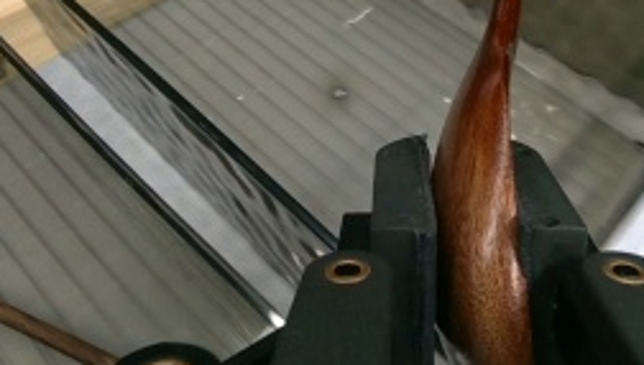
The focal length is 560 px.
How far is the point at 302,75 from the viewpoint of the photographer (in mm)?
264

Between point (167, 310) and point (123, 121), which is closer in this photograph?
point (167, 310)

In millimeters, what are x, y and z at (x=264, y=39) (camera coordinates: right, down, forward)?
(-28, -71, 277)

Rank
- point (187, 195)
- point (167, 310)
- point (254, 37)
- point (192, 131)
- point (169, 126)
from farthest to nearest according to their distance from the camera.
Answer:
point (254, 37)
point (187, 195)
point (167, 310)
point (169, 126)
point (192, 131)

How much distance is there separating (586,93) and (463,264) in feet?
0.673

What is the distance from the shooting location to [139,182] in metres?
0.236

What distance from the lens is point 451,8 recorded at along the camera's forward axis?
10.88 inches

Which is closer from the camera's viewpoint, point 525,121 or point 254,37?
point 525,121

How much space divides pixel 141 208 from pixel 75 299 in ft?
0.130

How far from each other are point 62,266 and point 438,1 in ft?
0.681

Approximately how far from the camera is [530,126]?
0.239 m

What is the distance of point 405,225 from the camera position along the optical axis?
0.250 ft

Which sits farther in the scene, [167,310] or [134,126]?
[134,126]

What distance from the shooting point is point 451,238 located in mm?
78

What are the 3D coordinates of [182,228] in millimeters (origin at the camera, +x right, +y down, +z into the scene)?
(-52, 17, 224)

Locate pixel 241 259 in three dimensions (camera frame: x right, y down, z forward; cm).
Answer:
(-2.9, 2.8, 21.6)

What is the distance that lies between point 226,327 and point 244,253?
0.028m

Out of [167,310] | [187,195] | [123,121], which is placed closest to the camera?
[167,310]

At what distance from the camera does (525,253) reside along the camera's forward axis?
7.3cm

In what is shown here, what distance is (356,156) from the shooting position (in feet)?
0.779

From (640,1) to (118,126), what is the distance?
8.72 inches

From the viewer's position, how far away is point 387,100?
0.826 feet

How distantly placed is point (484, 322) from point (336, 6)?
24.3 cm
